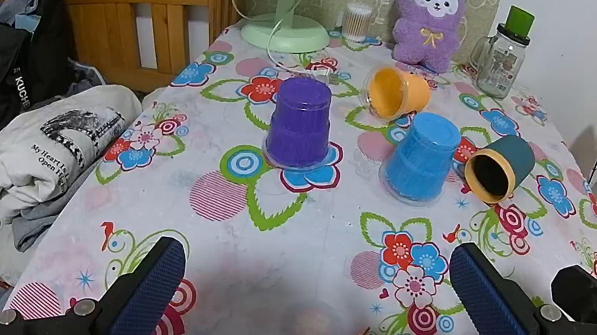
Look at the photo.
distance camera to the cotton-swab jar seen at (357, 22)	62.5 centimeters.
required jaw opening for the purple cup seen at (299, 122)	5.9 centimeters.
the cotton-swab jar seen at (357, 22) to the purple plush toy seen at (429, 18) straight line	15.2 centimeters.
distance from the orange cup seen at (398, 93) to the floral tablecloth seen at (292, 254)	27.3 centimeters.
real distance the green lid seen at (519, 22) to the blue cup seen at (421, 158)	41.6 centimeters.
which nearer the floral tablecloth seen at (292, 254) or the purple plush toy seen at (429, 18)	The floral tablecloth.
